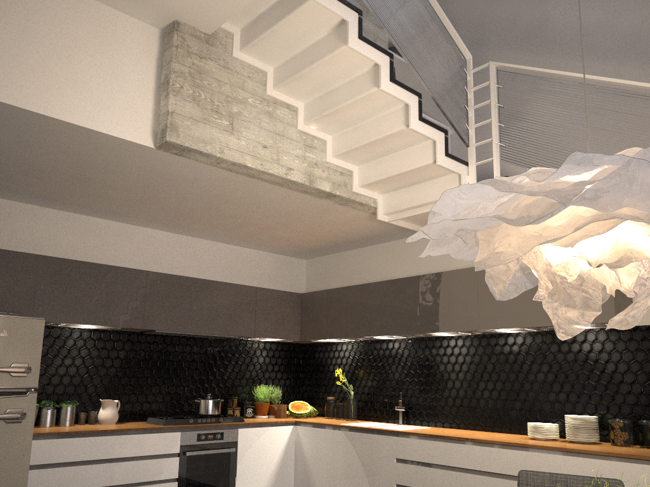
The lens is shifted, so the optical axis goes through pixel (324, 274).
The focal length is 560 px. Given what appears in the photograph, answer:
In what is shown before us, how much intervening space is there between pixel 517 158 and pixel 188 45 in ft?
7.56

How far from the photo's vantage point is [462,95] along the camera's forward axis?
4.11 m

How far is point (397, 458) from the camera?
4.66 m

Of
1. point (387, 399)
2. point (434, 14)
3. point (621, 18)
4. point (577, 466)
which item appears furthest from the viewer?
point (387, 399)

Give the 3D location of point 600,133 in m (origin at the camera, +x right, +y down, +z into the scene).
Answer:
(1.68, -0.86, 3.43)

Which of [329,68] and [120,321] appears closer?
[329,68]

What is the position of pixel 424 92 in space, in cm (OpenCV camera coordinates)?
(103, -188, 580)

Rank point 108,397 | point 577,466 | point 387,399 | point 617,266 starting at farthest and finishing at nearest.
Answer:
point 387,399
point 108,397
point 577,466
point 617,266

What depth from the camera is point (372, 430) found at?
16.2ft

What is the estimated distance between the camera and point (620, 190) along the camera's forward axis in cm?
139

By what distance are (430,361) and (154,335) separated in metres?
2.63

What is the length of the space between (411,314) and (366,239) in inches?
42.4

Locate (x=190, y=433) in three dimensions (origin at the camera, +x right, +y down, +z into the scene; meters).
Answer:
(-1.16, 1.38, 4.87)

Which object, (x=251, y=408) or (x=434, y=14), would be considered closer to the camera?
(x=434, y=14)

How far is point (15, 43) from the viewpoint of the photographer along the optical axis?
3.07 meters

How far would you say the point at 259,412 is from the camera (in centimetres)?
592

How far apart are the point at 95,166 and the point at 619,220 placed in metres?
3.44

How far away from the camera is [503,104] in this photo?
13.0 feet

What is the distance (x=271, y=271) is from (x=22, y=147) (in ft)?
10.7

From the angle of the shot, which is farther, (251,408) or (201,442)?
(251,408)

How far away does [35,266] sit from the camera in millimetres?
4425

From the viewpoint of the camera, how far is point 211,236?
5.76 metres

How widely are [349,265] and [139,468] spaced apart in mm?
2994
